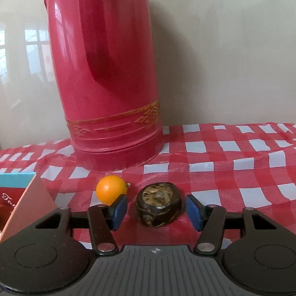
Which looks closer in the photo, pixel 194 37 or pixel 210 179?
pixel 210 179

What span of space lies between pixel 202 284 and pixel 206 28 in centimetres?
35.9

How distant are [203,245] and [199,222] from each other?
0.036m

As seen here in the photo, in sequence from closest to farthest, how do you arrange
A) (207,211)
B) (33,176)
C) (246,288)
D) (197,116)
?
(246,288) → (207,211) → (33,176) → (197,116)

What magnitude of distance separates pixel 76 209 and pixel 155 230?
0.298ft

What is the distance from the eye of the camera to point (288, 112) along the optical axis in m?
0.308

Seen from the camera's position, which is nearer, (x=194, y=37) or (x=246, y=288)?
(x=246, y=288)

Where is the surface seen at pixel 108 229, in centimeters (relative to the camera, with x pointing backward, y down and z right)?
(-7.5, 3.9, -2.0)

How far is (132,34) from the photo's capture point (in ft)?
0.532

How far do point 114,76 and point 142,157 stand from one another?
0.365 feet

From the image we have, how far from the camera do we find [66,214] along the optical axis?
0.084 meters

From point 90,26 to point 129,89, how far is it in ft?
0.289

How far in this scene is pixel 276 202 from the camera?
14.1cm

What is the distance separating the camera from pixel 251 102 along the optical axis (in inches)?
12.33

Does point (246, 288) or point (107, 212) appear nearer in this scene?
point (246, 288)

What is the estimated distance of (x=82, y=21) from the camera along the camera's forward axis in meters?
0.110

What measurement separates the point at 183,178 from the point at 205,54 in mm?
242

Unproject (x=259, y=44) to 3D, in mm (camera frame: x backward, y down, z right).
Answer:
(-247, -223, 227)

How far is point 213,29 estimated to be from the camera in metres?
0.251

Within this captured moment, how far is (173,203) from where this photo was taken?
13.5 centimetres

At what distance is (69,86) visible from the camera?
0.180 m

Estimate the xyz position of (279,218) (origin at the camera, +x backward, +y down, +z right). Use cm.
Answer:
(-12.3, 7.0, 13.4)

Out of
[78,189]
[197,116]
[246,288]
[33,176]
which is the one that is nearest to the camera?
[246,288]
